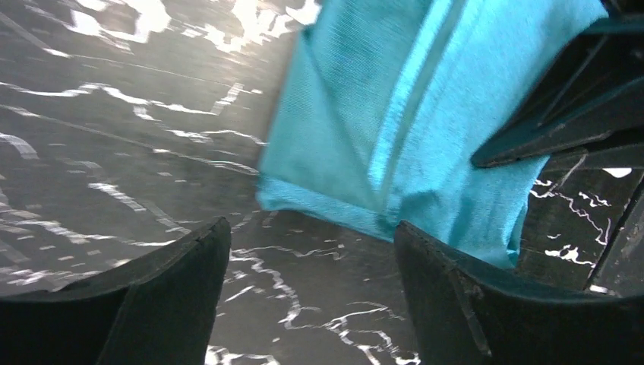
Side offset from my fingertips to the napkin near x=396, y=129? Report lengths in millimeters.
Right 46 millimeters.
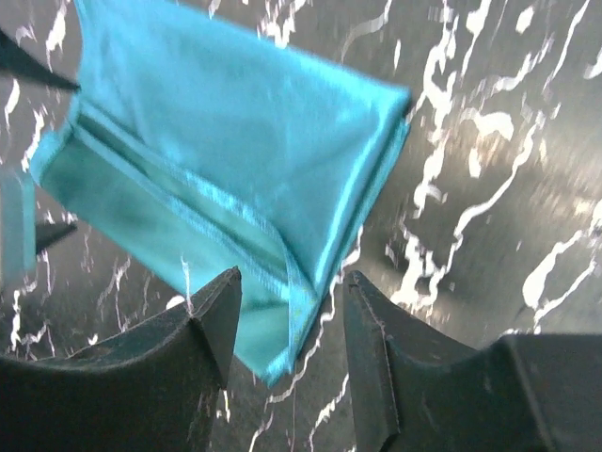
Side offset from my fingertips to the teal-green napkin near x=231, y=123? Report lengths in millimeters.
Left 39 millimeters.
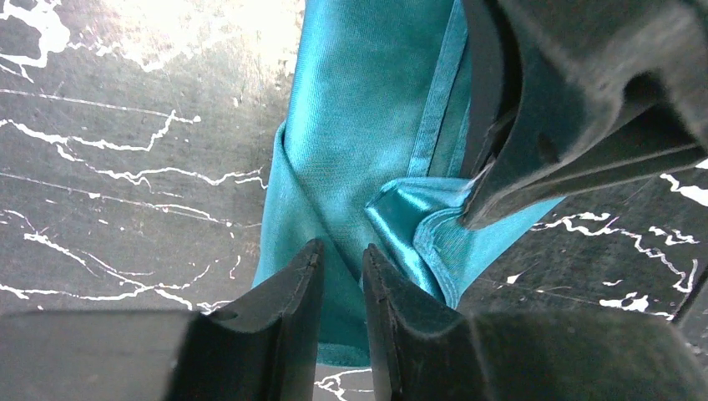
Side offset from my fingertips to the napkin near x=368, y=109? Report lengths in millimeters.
Right 11 millimeters.
